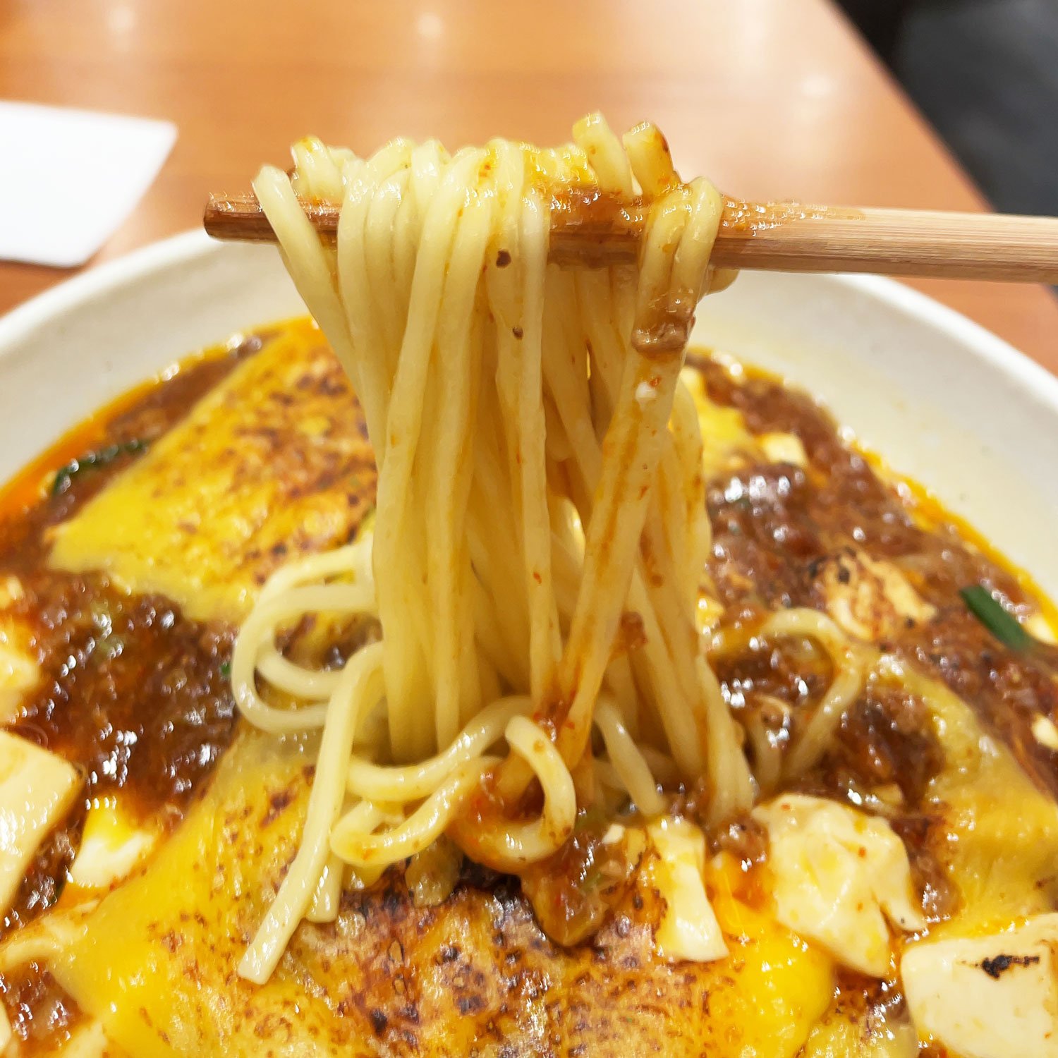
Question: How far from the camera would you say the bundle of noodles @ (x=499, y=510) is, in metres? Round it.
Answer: approximately 0.18 metres

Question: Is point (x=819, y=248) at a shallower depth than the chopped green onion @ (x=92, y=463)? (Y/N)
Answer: Y

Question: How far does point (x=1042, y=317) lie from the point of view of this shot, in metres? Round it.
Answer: approximately 0.28 metres

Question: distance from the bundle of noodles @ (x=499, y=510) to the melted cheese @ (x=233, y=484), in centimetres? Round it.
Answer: approximately 7 centimetres

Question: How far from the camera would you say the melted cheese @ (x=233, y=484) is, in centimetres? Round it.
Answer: approximately 23 centimetres

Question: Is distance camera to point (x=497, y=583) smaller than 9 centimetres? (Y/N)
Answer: N

